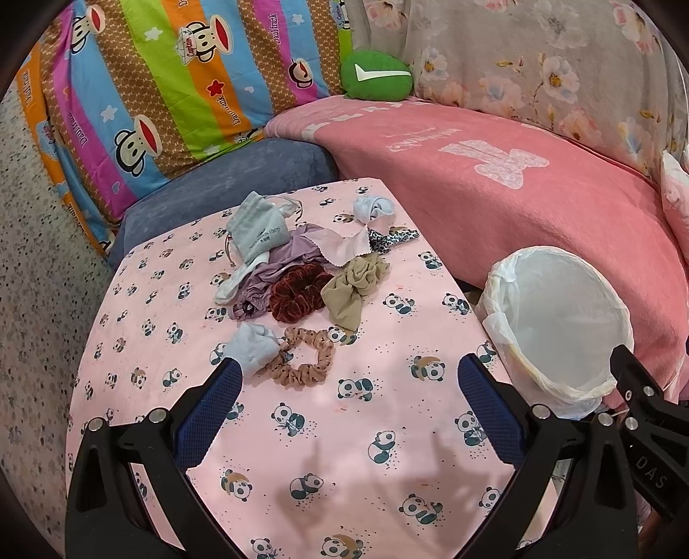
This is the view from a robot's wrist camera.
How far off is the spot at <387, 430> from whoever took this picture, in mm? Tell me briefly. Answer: The spot at <387, 430> sits 214 mm from the camera.
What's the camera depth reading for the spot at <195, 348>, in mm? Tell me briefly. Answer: The depth of the spot at <195, 348> is 294 mm.
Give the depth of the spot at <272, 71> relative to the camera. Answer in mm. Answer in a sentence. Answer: The image puts the spot at <272, 71> at a depth of 785 mm.
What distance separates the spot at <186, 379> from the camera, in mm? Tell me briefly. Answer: The camera depth at the spot at <186, 379> is 265 mm.
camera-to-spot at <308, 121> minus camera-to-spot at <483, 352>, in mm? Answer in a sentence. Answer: The spot at <308, 121> sits deeper in the scene than the spot at <483, 352>, by 584 mm.
